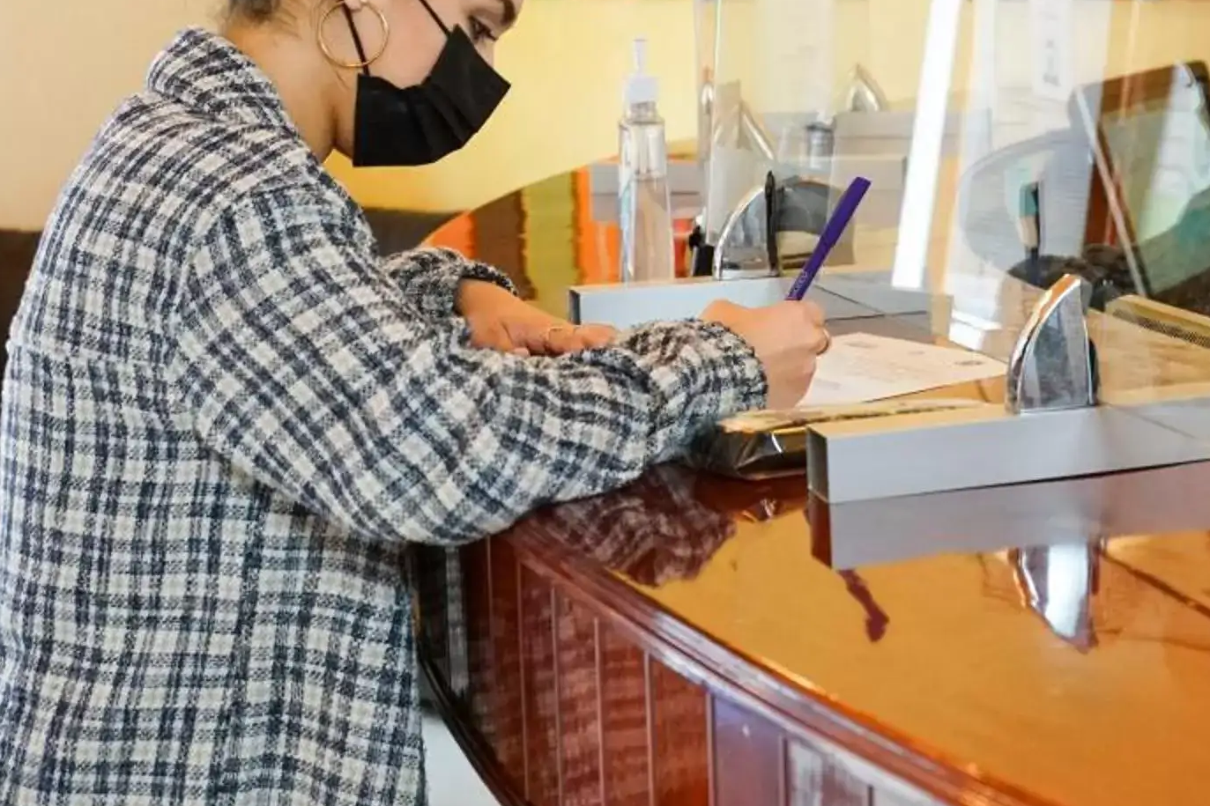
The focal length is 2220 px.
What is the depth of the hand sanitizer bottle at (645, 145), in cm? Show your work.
Endpoints: (639, 37), (648, 281)
True span ≈ 30.2 cm
Apparent span = sqrt((648 - 639)^2 + (281 - 37)^2) = 244 px
Depth = focal length * true span / apparent span = 2220 * 30.2 / 244 = 274.8 cm
